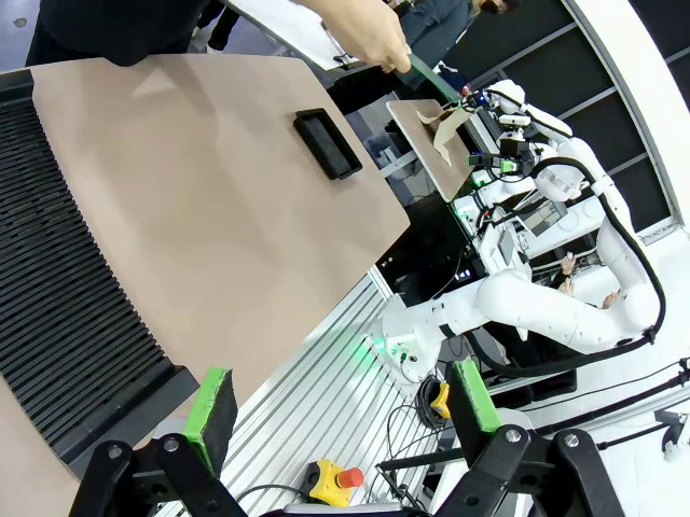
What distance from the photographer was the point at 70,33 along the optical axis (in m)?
0.47

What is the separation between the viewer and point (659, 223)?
369.8 cm

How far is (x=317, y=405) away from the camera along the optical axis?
77.7 cm

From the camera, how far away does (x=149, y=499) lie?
0.294ft

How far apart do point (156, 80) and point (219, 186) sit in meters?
0.24

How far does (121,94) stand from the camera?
1.694 feet

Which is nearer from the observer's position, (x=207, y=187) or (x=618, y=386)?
(x=207, y=187)

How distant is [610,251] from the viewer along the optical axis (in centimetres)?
76.7

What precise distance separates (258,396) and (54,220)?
1.542 ft

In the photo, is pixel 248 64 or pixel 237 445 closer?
pixel 237 445

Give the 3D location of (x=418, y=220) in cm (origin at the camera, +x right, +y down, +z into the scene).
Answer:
(41.8, -25.0, 216.7)

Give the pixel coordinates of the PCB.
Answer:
[431,75]

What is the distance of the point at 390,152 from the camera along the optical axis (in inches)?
85.86

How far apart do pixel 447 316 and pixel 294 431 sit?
1.556 ft

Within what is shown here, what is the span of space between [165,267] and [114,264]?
0.07m

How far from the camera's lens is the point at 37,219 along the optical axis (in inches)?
13.43

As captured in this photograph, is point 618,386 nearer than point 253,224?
No

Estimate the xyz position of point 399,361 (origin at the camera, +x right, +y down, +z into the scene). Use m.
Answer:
(0.142, 0.251, 0.988)
